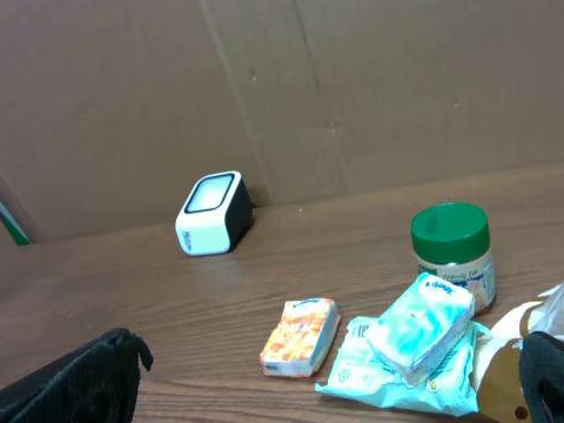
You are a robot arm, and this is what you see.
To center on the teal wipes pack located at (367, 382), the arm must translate right.
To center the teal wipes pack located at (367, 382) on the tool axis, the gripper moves 0.8 in right and 6.4 in down.
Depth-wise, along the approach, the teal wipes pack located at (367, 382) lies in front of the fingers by 5.1 in.
